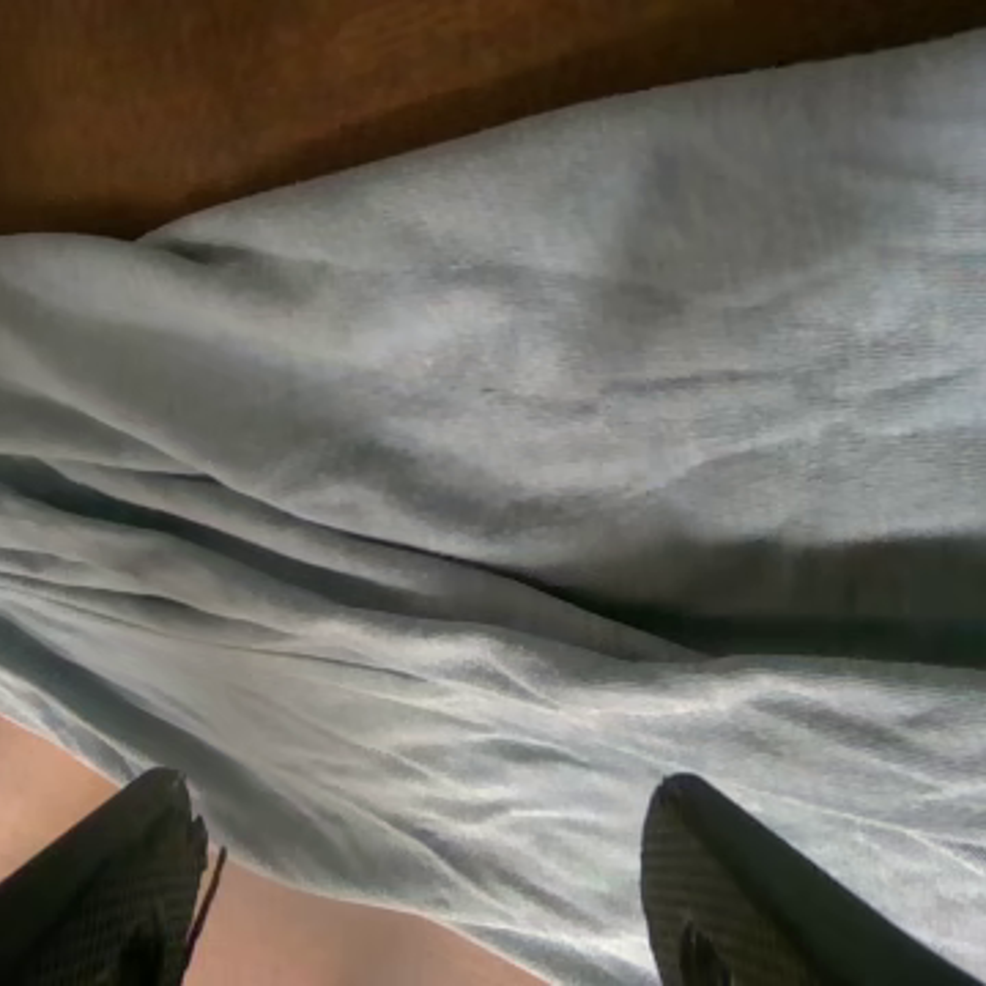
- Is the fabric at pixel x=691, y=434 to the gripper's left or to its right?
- Right.
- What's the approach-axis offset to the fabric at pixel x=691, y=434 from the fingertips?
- 5.4 centimetres.
